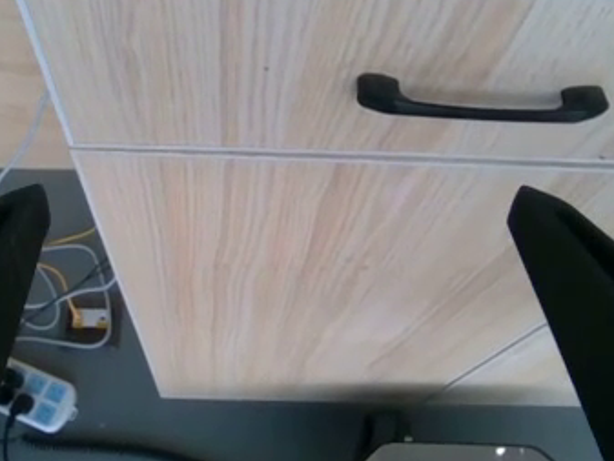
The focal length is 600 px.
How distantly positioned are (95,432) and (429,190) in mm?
783

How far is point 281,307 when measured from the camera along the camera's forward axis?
23.59 inches

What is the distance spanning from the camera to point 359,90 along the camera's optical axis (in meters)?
0.309

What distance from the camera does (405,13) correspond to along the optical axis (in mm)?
273

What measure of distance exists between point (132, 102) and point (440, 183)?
20.5 cm

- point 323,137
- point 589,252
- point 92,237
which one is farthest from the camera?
point 92,237

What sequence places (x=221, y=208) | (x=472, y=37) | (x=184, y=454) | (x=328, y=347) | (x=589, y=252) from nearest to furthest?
1. (x=589, y=252)
2. (x=472, y=37)
3. (x=221, y=208)
4. (x=328, y=347)
5. (x=184, y=454)

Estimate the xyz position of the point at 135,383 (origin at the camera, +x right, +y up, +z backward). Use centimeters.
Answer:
(-29.1, -26.2, -100.6)

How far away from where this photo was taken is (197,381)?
0.859 m

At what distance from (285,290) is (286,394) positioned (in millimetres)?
436

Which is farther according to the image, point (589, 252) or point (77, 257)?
point (77, 257)

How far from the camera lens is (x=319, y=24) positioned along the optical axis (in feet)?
0.902

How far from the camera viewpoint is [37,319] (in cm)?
101.6

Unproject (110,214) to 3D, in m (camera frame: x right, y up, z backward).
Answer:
(-0.140, 0.011, -0.420)

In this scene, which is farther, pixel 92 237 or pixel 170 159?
pixel 92 237

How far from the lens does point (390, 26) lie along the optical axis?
0.280 m

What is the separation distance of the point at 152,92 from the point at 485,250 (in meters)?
0.310

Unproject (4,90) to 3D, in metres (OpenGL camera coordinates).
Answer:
(-0.489, 0.228, -0.929)

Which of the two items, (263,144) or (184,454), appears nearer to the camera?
(263,144)

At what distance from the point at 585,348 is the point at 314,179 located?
11.48 inches

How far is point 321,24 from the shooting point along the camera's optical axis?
0.275m

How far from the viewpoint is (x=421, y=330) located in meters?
0.681

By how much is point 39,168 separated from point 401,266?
851 mm
